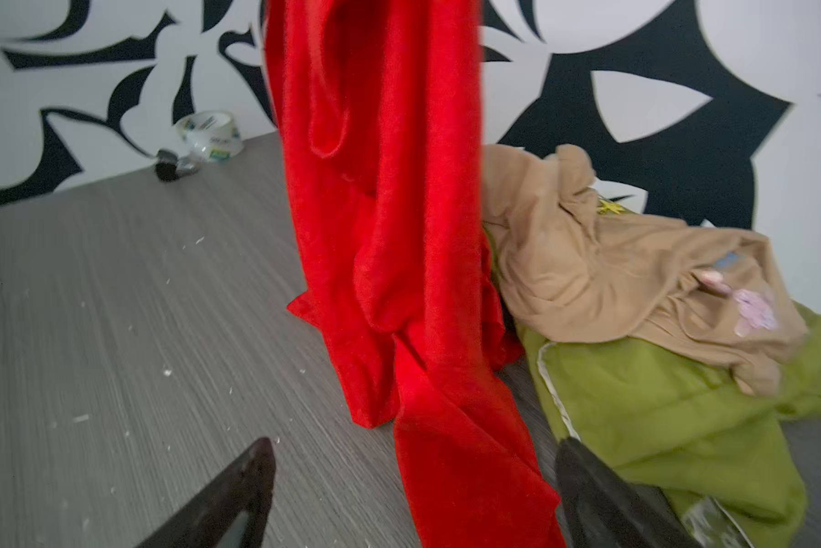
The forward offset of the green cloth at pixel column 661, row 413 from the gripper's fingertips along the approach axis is 8.0 cm.
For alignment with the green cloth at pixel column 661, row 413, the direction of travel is right.
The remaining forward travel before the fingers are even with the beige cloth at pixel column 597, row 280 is 15.3 cm.
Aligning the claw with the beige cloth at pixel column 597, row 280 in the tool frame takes 14.4 cm to the right and 2.6 cm down.
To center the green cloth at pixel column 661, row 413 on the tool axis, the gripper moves 16.3 cm to the right and 8.2 cm down.
